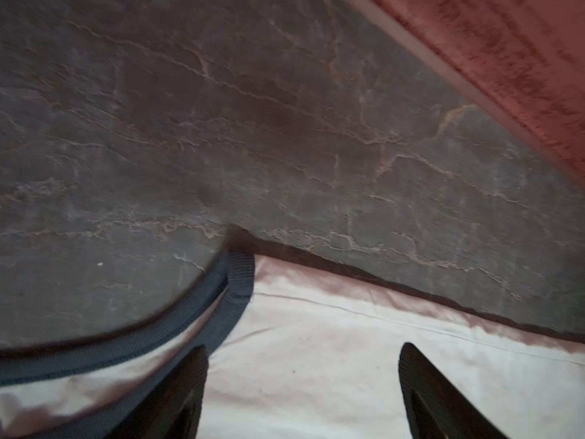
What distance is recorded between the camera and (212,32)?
0.507 feet

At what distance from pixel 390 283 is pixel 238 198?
133 millimetres

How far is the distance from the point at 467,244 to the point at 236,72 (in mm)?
226

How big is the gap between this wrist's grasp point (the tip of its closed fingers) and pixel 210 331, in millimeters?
88

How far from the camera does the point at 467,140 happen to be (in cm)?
20.7

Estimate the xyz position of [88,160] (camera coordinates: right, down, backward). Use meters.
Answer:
(-0.113, -0.031, -0.142)

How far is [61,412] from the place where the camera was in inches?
5.66

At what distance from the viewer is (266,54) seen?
0.163 metres

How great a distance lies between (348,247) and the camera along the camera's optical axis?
0.184m

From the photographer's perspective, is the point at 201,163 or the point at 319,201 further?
the point at 319,201

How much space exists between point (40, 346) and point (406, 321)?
0.236m

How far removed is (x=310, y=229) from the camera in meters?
0.175

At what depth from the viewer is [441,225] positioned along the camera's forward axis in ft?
0.670

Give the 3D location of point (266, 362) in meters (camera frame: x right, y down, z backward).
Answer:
(-0.017, 0.092, -0.171)

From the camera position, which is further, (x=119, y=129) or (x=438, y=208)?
(x=438, y=208)

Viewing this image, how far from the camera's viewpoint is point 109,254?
14.6 cm

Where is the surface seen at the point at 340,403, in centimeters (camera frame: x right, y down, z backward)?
(3.7, 13.1, -18.7)

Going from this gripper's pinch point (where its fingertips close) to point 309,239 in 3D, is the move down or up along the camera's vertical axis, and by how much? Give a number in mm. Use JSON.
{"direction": "up", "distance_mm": 37}

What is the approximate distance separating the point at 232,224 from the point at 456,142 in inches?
7.70

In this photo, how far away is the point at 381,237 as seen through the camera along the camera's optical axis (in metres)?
0.190

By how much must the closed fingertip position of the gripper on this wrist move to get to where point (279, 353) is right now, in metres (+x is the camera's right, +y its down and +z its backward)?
(-0.012, 0.037, -0.079)

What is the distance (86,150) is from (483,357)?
340 mm

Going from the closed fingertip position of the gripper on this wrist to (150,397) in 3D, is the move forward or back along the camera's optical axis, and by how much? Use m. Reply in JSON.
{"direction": "back", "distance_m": 0.023}

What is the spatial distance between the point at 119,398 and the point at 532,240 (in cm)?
35.6
